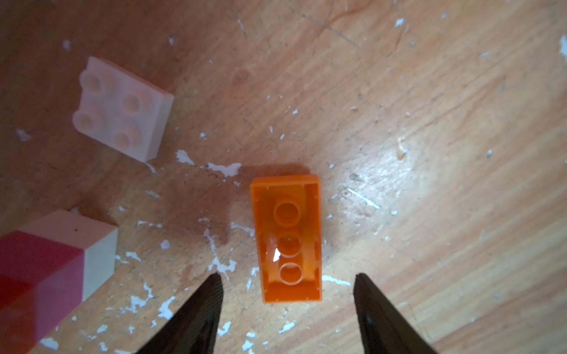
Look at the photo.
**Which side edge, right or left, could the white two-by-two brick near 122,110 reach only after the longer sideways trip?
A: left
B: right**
B

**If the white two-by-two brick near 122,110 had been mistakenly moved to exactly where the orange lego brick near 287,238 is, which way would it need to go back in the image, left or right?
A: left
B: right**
A

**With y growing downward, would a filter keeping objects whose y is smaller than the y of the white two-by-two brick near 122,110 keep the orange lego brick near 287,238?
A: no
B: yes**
A

